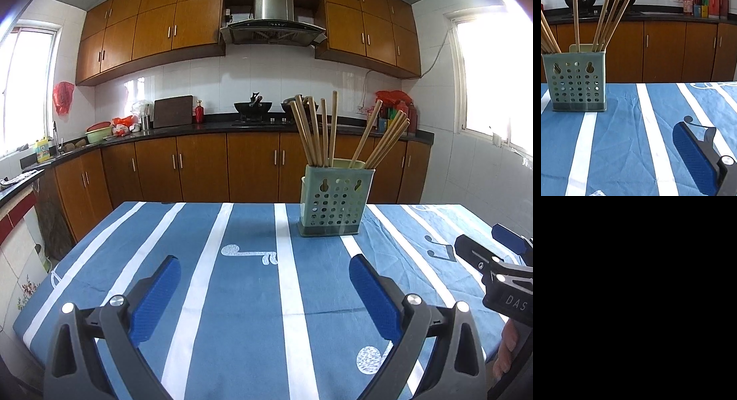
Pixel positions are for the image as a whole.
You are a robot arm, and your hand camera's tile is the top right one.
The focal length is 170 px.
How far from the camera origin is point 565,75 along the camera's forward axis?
0.339 metres

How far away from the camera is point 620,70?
159.4 centimetres

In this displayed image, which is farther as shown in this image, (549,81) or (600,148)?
(549,81)

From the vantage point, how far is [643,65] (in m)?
1.618

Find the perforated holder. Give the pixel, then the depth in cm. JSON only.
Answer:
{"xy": [577, 84], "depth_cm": 35.5}

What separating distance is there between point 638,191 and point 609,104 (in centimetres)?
24.9

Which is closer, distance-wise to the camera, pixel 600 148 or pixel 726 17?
pixel 600 148

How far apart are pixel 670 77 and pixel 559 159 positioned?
1.576 m

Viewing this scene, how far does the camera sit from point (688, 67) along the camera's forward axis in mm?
1720

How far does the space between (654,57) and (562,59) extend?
1348 mm

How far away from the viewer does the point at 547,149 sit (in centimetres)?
27.5

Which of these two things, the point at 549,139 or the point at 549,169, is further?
the point at 549,139

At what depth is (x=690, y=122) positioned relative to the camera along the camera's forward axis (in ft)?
1.262

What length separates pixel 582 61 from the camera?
0.329 metres

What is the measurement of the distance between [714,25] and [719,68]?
0.481m

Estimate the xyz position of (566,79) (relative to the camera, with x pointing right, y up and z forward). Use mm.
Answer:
(-153, 38, 344)

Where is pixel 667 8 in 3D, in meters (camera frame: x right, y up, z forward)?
(0.402, 1.071, 1.921)

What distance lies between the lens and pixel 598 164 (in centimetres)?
26.7
